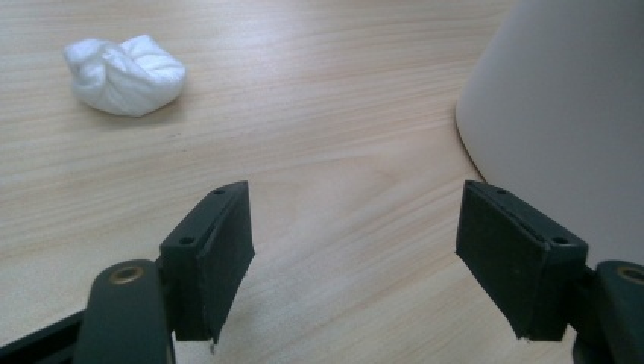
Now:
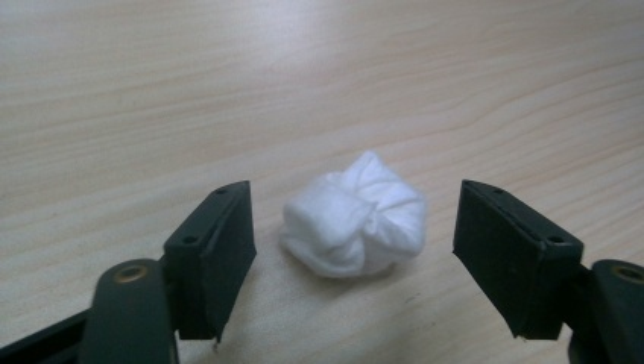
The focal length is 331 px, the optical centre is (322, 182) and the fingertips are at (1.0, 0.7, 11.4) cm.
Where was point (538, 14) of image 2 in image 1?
out of view
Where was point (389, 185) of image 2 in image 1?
[158, 56]
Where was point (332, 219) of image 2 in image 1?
[77, 48]
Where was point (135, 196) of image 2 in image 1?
out of view
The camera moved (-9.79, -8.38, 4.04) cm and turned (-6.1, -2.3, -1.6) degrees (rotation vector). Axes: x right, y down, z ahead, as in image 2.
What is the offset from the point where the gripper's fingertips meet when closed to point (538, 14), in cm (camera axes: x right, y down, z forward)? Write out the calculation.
In image 1: out of view, so can't triangulate
Estimated depth ≈ 22.8 cm
Right of the camera ≈ 15.1 cm
Down from the camera ≈ -11.7 cm
Offset = (right, down, depth) − fingertips = (15.1, -11.7, 22.8) − (1.0, 0.7, 11.4) = (14.1, -12.4, 11.4) cm
Would the fingertips close on that exact spot? no
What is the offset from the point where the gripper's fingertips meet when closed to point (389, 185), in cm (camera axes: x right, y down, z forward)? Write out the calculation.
In image 1: (158, 56)
Lens distortion: small
Without the rotation = (158, 56) rotated by (6.1, 2.3, 1.6) degrees = (171, 12)
Parallax in x = 171 − 389 = -218 px
Pixels from centre = 171 − 322 = -151 px
Depth = (focal length × move right − pixels from centre × move ahead) / parallax = (331 × (-9.79) − (-151) × 4.04) / (-218) = (-3240.49 − (-610.04)) / (-218) = -2630.45 / (-218) = 12.1 cm
Right of the camera = (x − centre x) × depth / focal length = (389 − 322) × 12.1 / 331 = 2.4 cm
Down from the camera = (y − centre y) × depth / focal length = (185 − 182) × 12.1 / 331 = 0.1 cm
Offset = (right, down, depth) − fingertips = (2.4, 0.1, 12.1) − (1.0, 0.7, 11.4) = (1.4, -0.6, 0.7) cm
Would the fingertips close on that exact spot? maybe
